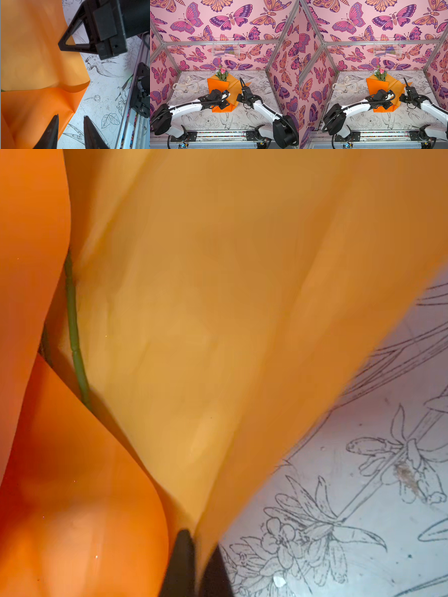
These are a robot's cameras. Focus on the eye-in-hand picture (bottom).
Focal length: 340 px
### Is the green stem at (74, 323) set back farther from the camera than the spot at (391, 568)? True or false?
true

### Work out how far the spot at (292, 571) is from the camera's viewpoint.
7.0 inches

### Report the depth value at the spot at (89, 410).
8.6 inches

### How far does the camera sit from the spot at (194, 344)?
7.6 inches

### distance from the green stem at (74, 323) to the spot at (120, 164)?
4.0 inches

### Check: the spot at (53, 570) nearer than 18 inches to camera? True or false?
true

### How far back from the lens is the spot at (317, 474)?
6.8 inches

